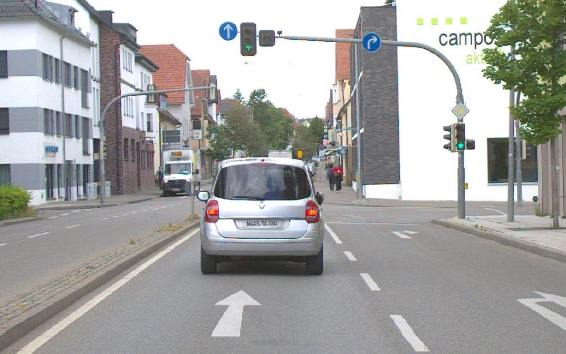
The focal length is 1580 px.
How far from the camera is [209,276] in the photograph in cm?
2231

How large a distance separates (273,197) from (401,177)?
58267mm

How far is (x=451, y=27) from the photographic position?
256ft

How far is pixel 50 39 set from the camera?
255ft

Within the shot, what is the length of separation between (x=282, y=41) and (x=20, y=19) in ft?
104

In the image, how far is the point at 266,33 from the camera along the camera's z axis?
160 feet

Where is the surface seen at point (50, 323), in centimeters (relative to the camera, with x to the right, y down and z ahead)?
(-211, 131, 1431)

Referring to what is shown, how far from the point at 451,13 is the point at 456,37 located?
1210mm

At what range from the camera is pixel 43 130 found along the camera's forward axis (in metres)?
77.7

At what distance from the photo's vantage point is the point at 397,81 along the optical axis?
7837 cm

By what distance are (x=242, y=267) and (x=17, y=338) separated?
8.11 m

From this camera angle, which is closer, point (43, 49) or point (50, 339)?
point (50, 339)

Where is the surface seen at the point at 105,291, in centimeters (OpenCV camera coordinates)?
(-205, 132, 1832)

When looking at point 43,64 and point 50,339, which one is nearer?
point 50,339

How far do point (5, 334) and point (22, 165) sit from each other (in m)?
65.7

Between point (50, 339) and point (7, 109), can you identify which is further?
point (7, 109)

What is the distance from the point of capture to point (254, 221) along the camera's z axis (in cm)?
2030

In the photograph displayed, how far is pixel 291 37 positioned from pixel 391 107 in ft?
97.4

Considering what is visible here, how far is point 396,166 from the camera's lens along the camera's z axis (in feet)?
257

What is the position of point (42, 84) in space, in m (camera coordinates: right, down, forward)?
(-11.79, -4.49, 77.67)

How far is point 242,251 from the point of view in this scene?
20294 mm
